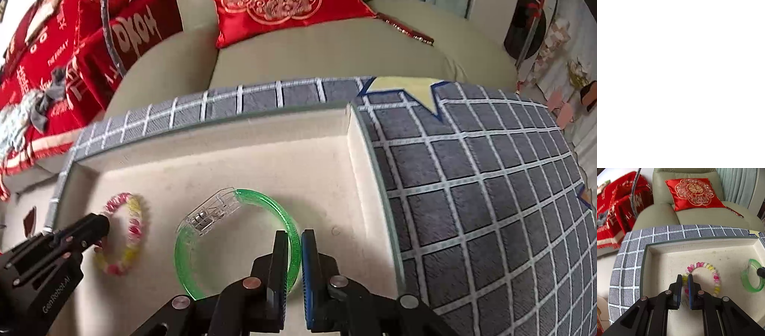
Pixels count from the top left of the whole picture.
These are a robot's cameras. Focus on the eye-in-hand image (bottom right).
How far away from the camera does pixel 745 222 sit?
15.33 inches

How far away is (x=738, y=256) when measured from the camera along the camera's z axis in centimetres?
14.9

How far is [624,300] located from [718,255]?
0.216 meters

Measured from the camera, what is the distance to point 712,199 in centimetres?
49.2

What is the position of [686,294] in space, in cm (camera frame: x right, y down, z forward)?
(0.8, 6.6, 11.2)

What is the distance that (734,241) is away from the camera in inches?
6.02

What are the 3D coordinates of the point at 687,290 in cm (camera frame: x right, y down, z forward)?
(1.0, 6.0, 11.4)

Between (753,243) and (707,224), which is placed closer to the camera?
(753,243)

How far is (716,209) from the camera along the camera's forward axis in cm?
47.5

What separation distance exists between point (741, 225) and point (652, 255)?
50.5 cm

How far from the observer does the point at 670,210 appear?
1.566 feet

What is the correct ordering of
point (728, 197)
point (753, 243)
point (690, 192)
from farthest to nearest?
point (728, 197) → point (690, 192) → point (753, 243)

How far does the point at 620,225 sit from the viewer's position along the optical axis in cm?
44.0

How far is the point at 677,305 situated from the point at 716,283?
0.269 feet

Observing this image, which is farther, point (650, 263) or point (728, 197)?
point (728, 197)

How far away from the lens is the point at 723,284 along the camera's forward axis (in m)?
0.116

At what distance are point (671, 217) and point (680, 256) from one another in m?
0.327
